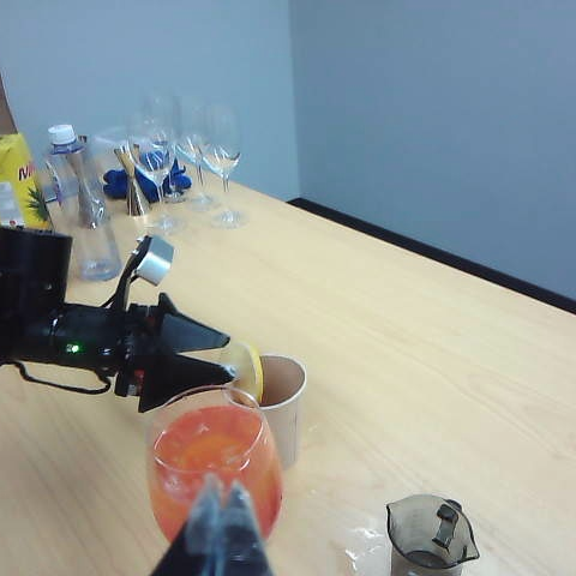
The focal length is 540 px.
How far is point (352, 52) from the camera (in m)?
2.250
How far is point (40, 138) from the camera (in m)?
2.001
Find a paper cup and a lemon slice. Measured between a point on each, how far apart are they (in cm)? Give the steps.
Paper cup: pixel (283, 372), depth ≈ 51.5 cm
Lemon slice: pixel (240, 359), depth ≈ 50.5 cm
Difference in the image plane ≈ 4.3 cm
Depth difference = 51.5 − 50.5 = 1.0 cm
Straight-line distance = √(difference in the image plane² + depth difference²) = √(4.3² + 1.0²) = 4.4 cm
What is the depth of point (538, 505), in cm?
46.6
